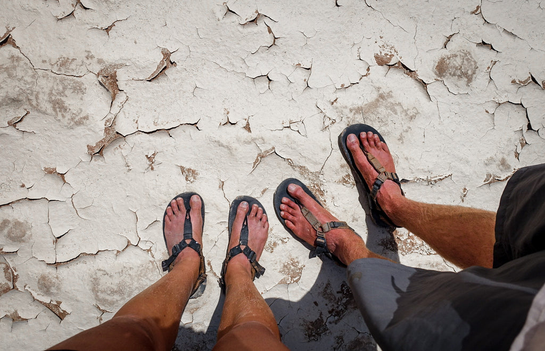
- Please tell me the depth of the black sandal at (190, 244) as seen from the camera. (Unit: m) Return JSON.
- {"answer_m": 0.804}
- How far away does point (192, 32) sit from the point where this was shot? (Unit: m) Return JSON.
- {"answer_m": 0.845}
- Is the distance from the camera to point (207, 270) smaller than the distance from the camera to point (442, 237)? Return JSON.
- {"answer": false}
- Depth to point (57, 86), please. (Unit: m) Return JSON.
- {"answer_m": 0.815}
